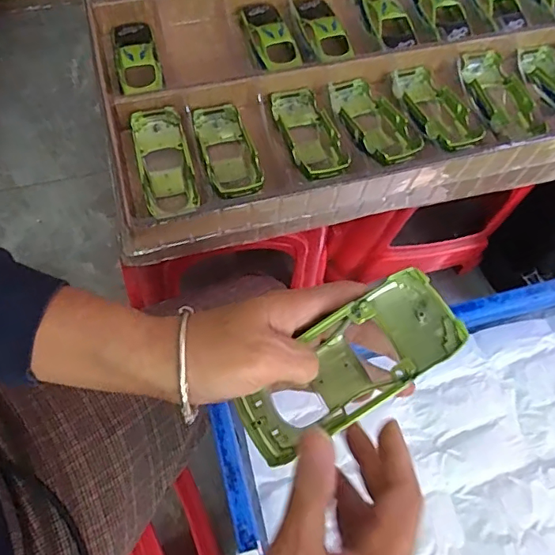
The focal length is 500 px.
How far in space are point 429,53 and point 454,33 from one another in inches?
2.73

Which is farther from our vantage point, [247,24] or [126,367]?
[247,24]

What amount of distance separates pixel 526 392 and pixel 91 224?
2.956ft

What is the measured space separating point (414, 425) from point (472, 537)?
3.58 inches

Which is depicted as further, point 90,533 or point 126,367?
point 90,533

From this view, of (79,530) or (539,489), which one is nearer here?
(79,530)

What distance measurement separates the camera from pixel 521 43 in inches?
23.66

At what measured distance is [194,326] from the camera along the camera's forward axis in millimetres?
282

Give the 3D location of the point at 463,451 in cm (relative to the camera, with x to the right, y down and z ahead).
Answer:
(16.1, 14.8, 47.2)

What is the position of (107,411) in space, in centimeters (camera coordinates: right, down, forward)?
(-14.5, 11.0, 43.3)

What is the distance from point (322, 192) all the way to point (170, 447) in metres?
0.274

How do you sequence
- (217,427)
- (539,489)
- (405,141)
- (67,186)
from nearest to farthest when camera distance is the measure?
(217,427) < (539,489) < (405,141) < (67,186)

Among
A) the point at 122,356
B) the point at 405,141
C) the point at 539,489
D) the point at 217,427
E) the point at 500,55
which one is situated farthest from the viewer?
the point at 500,55

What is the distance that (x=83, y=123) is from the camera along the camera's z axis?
113.5 cm

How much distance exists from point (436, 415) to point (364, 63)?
0.380 meters

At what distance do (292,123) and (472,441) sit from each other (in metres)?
0.365

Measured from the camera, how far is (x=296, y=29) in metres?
0.592

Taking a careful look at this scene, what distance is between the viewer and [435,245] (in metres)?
0.959

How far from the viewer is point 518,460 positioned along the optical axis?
477 millimetres

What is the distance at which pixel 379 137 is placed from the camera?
21.90 inches

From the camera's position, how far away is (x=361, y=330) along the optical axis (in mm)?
321

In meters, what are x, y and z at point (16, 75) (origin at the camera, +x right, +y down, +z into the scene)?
(-0.645, -0.499, 1.146)

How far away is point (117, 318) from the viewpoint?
28.1cm
